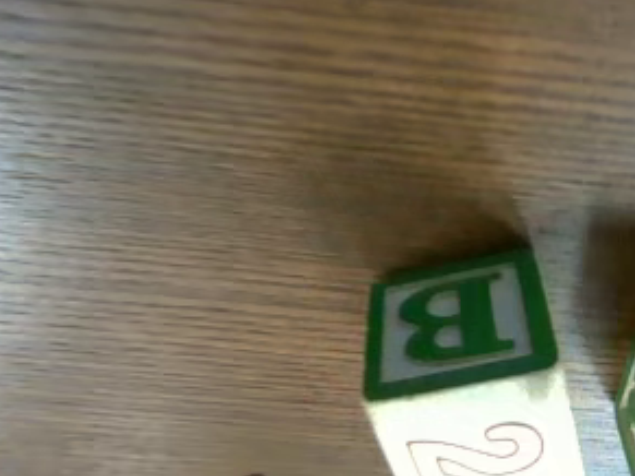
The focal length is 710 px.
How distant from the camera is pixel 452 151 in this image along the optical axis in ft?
0.361

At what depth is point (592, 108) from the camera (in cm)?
10.3

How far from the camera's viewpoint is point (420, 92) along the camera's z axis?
0.105 metres

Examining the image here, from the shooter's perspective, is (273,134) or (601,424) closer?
(273,134)

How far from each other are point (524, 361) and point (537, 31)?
0.154 ft

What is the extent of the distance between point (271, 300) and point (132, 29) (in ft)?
0.167

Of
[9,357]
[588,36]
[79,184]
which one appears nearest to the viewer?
[588,36]

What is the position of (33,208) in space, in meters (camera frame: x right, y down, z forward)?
(-0.046, -0.005, 0.126)

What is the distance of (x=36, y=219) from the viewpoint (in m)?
0.127

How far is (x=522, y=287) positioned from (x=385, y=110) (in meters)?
0.035

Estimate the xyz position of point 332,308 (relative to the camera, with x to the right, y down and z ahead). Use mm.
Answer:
(3, 13, 131)

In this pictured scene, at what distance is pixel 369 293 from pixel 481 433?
0.035 m

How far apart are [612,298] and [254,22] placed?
0.251 ft

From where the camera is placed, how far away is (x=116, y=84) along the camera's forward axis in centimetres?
11.1

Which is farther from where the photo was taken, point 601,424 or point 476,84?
point 601,424

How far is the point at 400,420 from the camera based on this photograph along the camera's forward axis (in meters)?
0.102

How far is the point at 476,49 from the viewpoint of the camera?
10.0 cm

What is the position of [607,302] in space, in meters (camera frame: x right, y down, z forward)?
(0.053, 0.012, 0.123)

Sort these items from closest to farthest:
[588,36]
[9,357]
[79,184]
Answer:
[588,36] < [79,184] < [9,357]

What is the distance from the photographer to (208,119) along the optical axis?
4.44 inches

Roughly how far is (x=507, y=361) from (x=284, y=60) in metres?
0.054

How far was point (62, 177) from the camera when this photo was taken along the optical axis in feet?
0.401

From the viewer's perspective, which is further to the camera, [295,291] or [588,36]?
[295,291]
